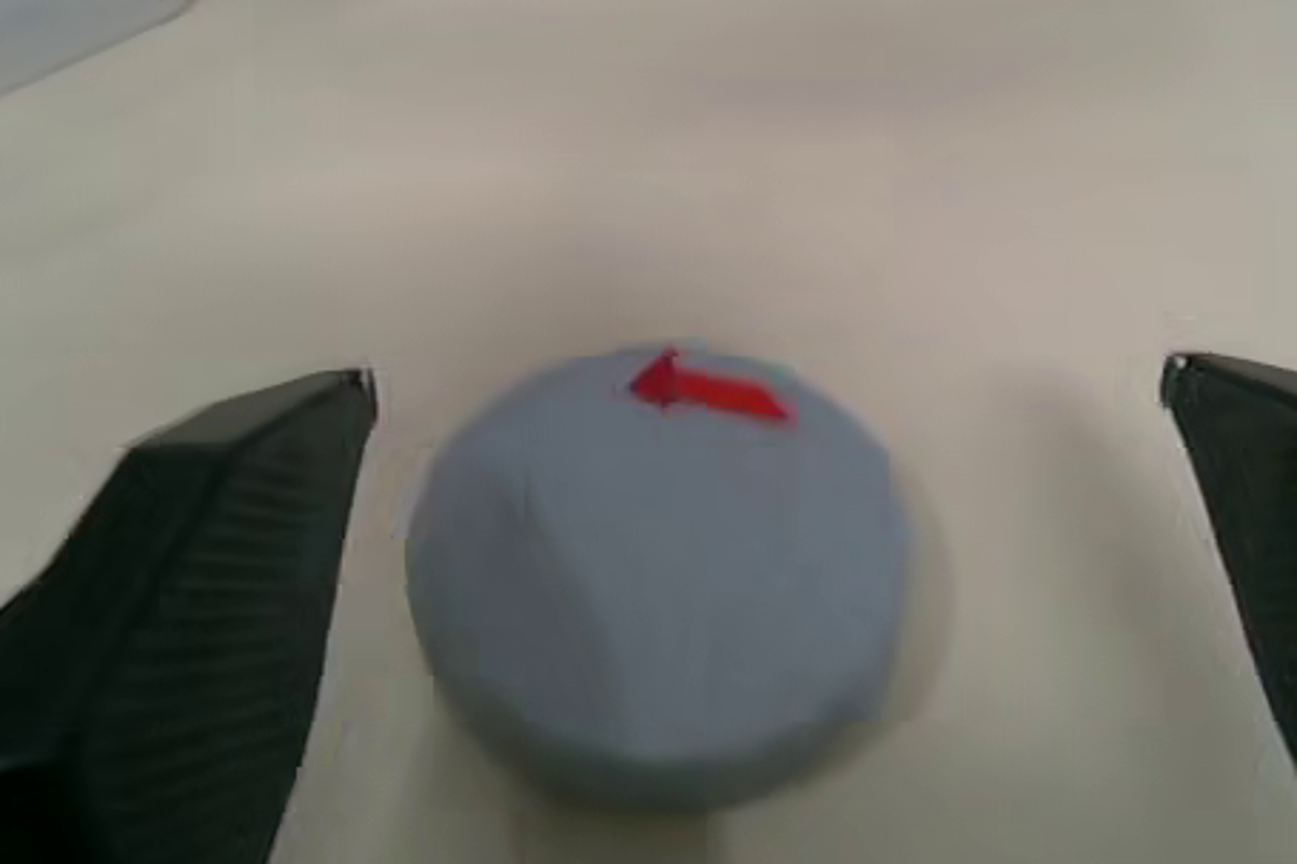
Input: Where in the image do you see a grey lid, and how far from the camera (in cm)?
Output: column 659, row 566, 10.3 centimeters
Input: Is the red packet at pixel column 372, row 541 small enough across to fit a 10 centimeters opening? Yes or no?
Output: I can't spot any red packet.
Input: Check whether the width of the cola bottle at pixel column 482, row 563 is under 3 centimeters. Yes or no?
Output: This image doesn't seem to have a cola bottle in it.
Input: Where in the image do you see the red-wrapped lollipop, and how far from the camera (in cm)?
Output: I don't see a red-wrapped lollipop.
